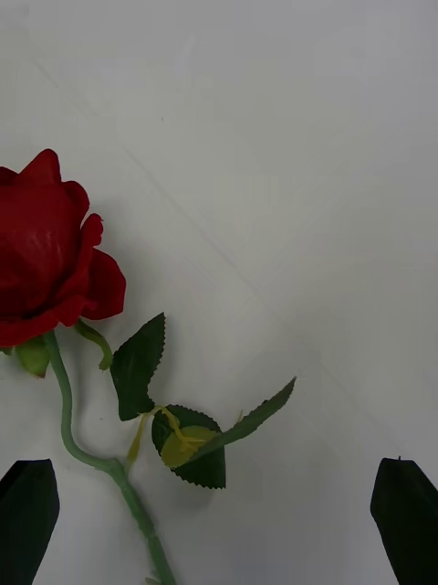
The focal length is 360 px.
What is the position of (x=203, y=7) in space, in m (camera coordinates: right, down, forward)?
(-0.009, -0.197, 0.245)

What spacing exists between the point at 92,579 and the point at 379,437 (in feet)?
0.597

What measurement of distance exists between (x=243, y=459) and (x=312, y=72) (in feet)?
0.910

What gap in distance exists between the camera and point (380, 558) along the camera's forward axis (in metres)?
0.218

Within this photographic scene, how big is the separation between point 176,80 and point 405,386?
256 mm

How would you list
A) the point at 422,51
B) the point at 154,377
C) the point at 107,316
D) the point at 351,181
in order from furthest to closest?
the point at 422,51 > the point at 351,181 > the point at 154,377 > the point at 107,316

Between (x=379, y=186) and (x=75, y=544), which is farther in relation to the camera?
(x=379, y=186)

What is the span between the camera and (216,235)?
217mm

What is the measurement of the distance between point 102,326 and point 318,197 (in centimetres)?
16.9

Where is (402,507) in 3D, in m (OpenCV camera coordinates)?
(0.045, 0.052, 0.086)

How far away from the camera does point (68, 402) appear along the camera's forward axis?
6.65 inches

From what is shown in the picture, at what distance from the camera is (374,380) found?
24.0cm

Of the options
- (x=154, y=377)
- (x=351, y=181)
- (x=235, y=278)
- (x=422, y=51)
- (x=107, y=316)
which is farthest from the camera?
(x=422, y=51)

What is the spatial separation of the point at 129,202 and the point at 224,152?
7.3 cm

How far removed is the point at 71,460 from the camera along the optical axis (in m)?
0.167

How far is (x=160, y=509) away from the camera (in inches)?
6.98

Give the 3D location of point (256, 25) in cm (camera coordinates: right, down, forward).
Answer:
(2.9, -19.6, 26.0)

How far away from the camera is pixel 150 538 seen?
0.567 feet

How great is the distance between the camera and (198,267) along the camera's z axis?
0.208 m

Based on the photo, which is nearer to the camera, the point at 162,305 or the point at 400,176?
the point at 162,305

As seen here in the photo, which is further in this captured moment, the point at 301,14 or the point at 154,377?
the point at 301,14

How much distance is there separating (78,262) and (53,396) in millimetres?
74

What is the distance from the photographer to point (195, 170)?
0.219 meters
